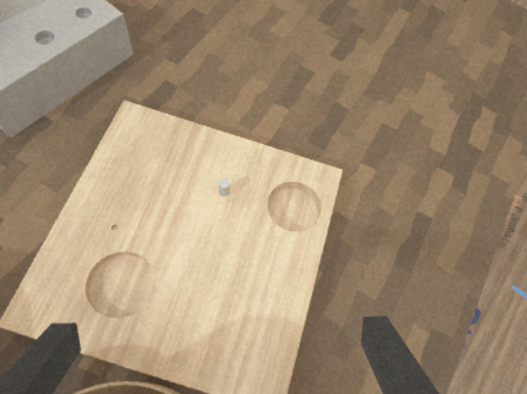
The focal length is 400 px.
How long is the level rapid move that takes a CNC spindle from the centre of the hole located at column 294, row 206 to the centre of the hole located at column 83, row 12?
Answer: 21.4 centimetres
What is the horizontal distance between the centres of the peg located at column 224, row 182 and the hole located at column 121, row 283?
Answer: 9.1 centimetres
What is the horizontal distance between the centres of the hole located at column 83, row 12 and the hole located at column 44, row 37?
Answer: 3.5 centimetres
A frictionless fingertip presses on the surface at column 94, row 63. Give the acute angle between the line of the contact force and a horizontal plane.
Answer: 0°
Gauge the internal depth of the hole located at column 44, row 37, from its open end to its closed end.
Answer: 0.6 centimetres
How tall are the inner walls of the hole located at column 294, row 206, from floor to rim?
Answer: 1.2 centimetres
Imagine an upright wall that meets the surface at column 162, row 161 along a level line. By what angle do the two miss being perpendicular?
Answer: 0°
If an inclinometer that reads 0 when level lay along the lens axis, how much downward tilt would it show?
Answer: 64°
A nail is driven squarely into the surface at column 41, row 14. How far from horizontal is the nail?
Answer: 90°
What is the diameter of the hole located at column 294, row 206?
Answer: 4.0 centimetres
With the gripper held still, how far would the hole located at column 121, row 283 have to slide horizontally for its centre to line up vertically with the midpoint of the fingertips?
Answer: 7.7 centimetres
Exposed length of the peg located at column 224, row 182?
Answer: 1.4 centimetres
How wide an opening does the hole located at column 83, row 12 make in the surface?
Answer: 1.1 centimetres
